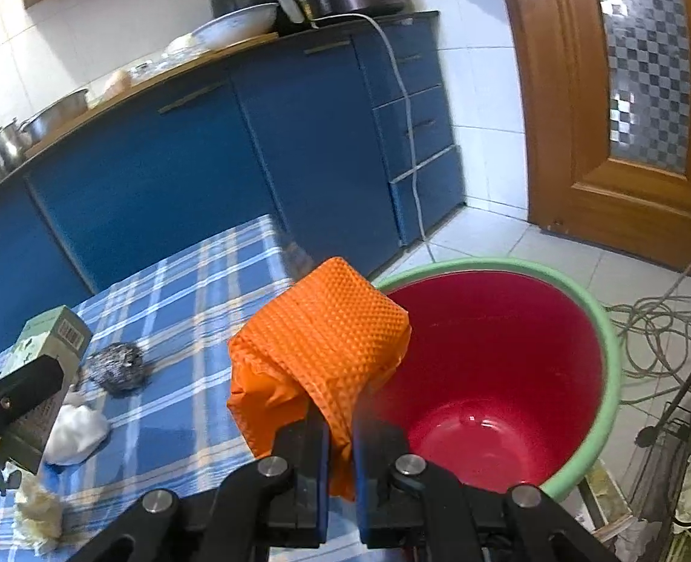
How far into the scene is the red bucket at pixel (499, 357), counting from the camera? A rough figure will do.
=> 38 cm
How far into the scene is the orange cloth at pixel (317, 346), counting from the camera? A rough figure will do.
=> 12 cm
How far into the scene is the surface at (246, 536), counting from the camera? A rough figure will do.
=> 5 cm
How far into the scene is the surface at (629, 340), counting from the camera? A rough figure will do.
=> 76 cm
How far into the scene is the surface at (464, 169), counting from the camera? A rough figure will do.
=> 136 cm
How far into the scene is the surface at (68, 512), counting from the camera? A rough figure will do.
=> 19 cm
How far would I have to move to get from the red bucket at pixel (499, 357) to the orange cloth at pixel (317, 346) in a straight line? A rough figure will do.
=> 32 cm
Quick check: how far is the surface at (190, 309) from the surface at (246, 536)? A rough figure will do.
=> 34 cm
